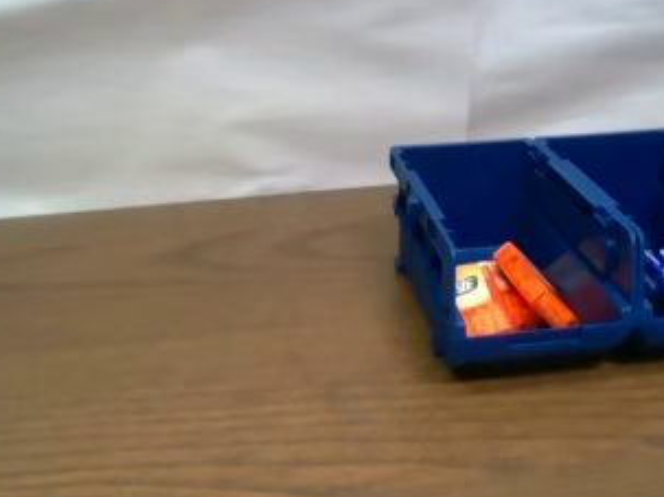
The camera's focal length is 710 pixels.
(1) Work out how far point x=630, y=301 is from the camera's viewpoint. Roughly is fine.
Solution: It's about 37 cm away.
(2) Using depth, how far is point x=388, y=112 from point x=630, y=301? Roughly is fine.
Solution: About 29 cm apart.
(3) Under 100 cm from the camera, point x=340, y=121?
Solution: yes
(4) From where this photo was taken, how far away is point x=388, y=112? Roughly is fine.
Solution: It's 61 cm away.
